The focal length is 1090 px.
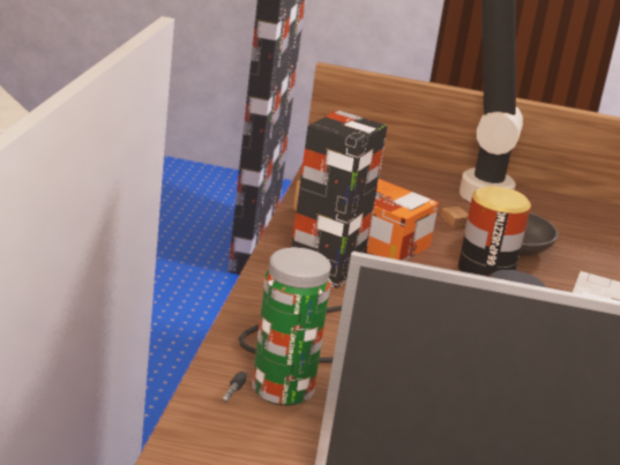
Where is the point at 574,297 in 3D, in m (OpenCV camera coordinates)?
(0.216, 0.053, 0.889)

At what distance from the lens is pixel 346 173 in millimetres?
1263

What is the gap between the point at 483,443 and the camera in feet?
3.050

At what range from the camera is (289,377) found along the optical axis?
1.070 metres

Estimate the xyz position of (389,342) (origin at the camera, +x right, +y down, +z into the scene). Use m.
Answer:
(0.067, 0.092, 0.920)

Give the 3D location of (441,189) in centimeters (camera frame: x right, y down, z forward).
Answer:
(19.9, -6.5, 164.7)

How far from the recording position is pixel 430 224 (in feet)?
4.709

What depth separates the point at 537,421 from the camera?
91.8 centimetres

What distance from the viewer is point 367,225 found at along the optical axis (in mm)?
1350

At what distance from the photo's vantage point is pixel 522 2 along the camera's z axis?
7.505 ft

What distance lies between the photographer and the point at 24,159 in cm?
123.3

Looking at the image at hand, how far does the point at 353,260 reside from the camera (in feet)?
2.981
